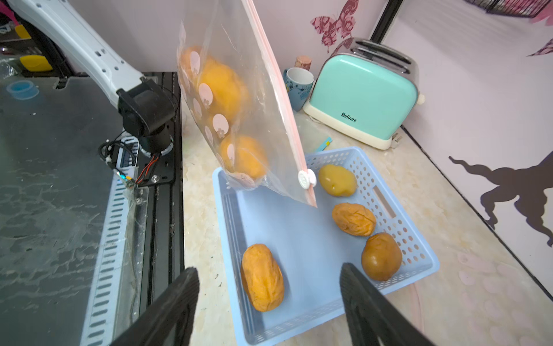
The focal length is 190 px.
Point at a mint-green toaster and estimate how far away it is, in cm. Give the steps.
Position in the image: (363, 97)
Opposite edges: (321, 69), (410, 111)
Size in pixels = √((410 − 321)² + (111 − 69)²) = 98 px
Physical size ≈ 23.9 cm
Depth = focal length × physical size / size in pixels = 190 × 23.9 / 98 = 46.3 cm
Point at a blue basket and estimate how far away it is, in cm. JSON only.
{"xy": [260, 216], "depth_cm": 40.5}
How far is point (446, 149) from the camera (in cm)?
57.8
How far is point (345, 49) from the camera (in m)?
0.50
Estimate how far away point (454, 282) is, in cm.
38.4
